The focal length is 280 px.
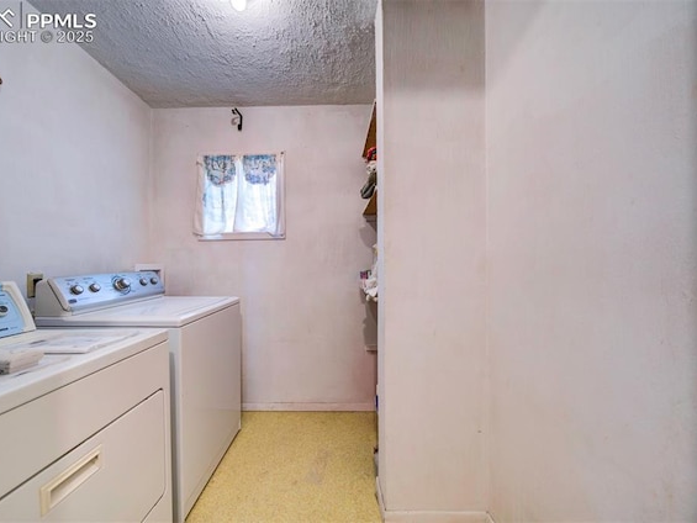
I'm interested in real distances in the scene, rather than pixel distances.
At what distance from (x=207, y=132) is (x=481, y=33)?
6.46ft

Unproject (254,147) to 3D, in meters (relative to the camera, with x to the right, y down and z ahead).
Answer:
(-0.76, -0.92, 2.21)

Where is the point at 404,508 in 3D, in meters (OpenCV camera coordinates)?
(0.23, 1.05, 1.19)

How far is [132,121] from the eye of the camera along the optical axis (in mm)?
1977

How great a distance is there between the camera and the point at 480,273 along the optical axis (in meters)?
1.21

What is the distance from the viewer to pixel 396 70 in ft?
3.93

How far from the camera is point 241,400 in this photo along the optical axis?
2106 millimetres

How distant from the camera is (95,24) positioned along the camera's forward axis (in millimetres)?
1396

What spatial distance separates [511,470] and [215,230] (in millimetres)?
2266

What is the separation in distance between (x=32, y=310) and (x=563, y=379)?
2.16m

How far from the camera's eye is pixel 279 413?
214cm

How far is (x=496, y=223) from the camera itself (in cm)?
114

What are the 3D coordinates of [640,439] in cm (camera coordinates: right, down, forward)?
(60, 37, 60)

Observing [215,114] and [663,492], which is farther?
[215,114]

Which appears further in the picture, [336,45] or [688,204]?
[336,45]

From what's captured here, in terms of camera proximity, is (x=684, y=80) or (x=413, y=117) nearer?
(x=684, y=80)

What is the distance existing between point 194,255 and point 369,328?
1532 millimetres

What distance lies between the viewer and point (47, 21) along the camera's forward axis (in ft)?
4.40

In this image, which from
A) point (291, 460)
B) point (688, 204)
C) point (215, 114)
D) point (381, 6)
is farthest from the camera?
point (215, 114)

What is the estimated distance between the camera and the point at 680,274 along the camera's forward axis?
0.54 meters

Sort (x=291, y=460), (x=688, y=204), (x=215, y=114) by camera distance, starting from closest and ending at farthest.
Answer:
(x=688, y=204) → (x=291, y=460) → (x=215, y=114)

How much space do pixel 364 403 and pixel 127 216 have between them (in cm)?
227

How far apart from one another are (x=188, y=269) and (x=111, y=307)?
79 cm
